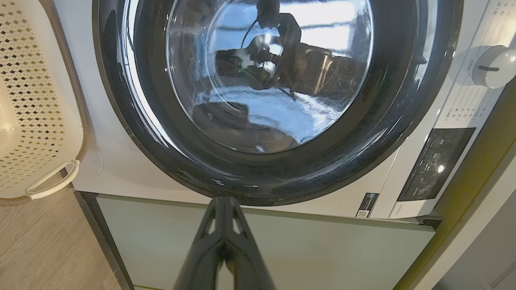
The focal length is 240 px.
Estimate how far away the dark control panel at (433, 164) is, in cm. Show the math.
True size: about 14.5 cm
Edges: (414, 200), (454, 128)
Size in the image = sqrt((454 - 414)^2 + (200 - 128)^2) = 82 px
Distance from the camera = focal length * true size / size in the image = 240 * 14.5 / 82 = 42.4 cm
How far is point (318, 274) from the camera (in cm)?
59.6
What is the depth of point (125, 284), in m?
0.871
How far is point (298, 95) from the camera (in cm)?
37.9
